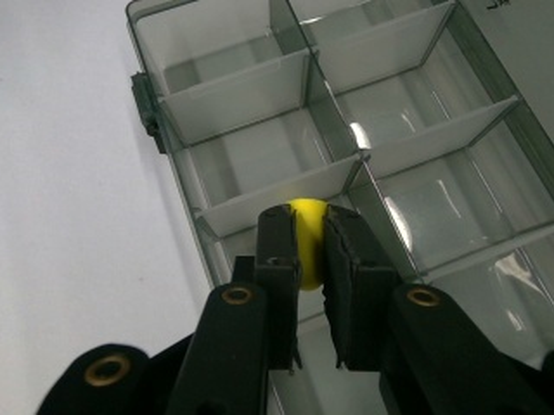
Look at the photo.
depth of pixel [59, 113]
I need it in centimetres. approximately 18.7 cm
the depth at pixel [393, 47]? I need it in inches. approximately 6.5 in
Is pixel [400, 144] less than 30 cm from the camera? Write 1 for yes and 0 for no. 1
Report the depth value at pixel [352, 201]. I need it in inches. approximately 6.5 in
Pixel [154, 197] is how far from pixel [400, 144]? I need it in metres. approximately 0.110 m
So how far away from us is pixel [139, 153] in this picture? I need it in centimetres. approximately 18.1 cm
